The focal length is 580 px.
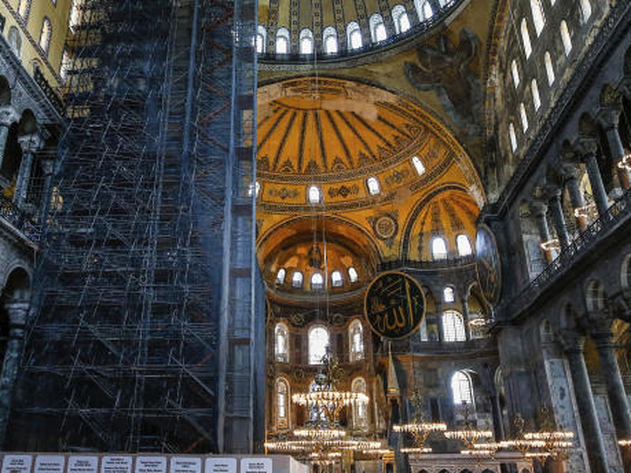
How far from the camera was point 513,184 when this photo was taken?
20.2 meters

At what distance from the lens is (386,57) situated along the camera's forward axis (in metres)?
23.0

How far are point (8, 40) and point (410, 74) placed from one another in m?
15.0

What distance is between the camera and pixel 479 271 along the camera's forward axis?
2293 cm

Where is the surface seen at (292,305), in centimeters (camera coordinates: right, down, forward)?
(-138, 360, 3197)

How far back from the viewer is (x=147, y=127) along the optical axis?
1576cm

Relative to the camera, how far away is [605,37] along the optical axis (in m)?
13.3

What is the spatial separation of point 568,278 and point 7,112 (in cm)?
1523

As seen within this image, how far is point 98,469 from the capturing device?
10439 mm

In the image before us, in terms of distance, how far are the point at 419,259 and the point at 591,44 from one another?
51.3 feet

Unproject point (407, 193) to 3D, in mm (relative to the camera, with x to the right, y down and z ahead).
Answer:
(4291, -2177, 28217)

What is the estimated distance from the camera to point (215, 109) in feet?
54.1

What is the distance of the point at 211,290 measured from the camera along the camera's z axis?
47.2 feet

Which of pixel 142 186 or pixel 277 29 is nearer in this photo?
pixel 142 186

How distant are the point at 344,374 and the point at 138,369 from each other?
19827mm

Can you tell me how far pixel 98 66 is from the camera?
16.2 m

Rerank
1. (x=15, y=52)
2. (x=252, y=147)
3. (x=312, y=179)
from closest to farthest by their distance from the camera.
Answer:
(x=15, y=52)
(x=252, y=147)
(x=312, y=179)

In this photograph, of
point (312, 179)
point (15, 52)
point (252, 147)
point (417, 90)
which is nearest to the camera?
point (15, 52)

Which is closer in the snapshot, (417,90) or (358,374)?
(417,90)

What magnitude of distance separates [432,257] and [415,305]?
16.4 feet

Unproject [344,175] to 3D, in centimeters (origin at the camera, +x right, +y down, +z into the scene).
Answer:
(135, -315, 2917)

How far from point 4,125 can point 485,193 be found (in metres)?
16.4
